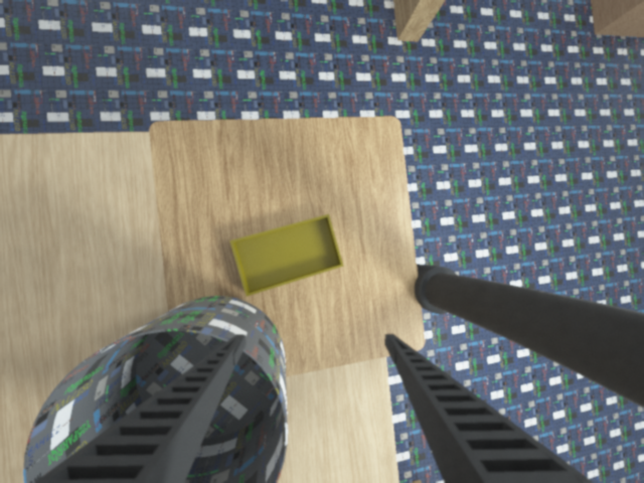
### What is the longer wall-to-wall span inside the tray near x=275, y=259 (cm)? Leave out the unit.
16.1

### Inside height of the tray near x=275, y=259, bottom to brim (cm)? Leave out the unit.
1.9

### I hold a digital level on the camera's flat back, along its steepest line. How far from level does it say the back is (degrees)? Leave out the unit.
10

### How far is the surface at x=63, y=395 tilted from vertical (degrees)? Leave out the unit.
0

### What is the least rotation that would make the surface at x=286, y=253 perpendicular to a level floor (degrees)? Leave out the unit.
90

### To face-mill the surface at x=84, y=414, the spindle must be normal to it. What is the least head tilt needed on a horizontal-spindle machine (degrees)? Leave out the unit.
0

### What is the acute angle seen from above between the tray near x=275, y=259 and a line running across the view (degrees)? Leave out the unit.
16

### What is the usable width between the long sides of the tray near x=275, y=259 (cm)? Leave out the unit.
8.6

